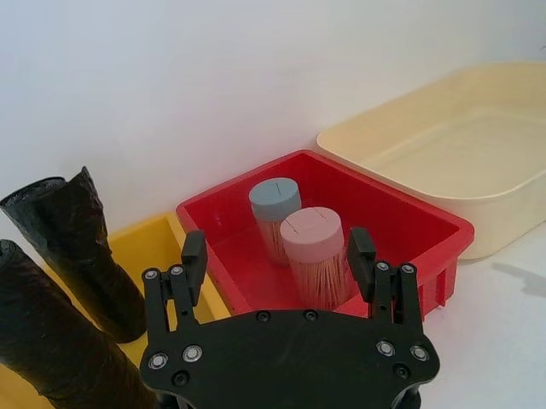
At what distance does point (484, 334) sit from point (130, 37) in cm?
40.9

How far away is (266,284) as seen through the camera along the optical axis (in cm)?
35.5

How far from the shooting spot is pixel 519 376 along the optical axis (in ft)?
0.774

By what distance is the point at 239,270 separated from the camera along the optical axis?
0.379 m

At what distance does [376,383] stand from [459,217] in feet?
0.723

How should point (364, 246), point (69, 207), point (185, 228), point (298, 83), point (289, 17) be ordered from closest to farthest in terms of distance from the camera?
point (364, 246) → point (69, 207) → point (185, 228) → point (289, 17) → point (298, 83)

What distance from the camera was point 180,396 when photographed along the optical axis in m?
0.095

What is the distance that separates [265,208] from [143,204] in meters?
0.156

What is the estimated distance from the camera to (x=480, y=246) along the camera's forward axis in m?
0.317

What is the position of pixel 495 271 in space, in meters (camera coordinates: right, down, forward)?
(0.209, 0.062, 0.312)

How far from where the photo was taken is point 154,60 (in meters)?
0.339

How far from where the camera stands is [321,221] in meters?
0.281

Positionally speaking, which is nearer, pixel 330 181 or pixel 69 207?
pixel 69 207

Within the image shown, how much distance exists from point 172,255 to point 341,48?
0.343 metres

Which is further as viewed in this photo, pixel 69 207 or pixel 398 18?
pixel 398 18

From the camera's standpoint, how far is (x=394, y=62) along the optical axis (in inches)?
19.43

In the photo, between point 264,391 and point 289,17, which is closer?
point 264,391

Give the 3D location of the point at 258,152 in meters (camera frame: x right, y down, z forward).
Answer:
(-0.018, -0.069, 0.439)

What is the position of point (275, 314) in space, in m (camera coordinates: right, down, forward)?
(0.001, 0.038, 0.117)

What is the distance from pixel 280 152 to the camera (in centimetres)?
45.5

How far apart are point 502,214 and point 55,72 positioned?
42.2cm

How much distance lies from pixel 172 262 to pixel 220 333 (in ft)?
1.008

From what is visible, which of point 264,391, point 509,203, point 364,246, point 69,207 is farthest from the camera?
point 509,203
